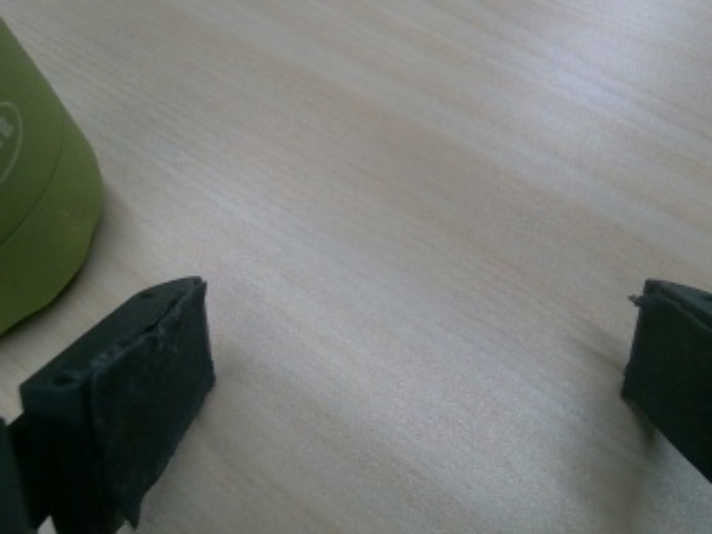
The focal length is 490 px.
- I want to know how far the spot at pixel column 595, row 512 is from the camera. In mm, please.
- 87 mm.
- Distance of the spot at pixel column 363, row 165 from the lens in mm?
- 127 mm.
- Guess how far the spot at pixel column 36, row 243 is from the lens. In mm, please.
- 94 mm.
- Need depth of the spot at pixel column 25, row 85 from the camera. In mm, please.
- 89 mm.
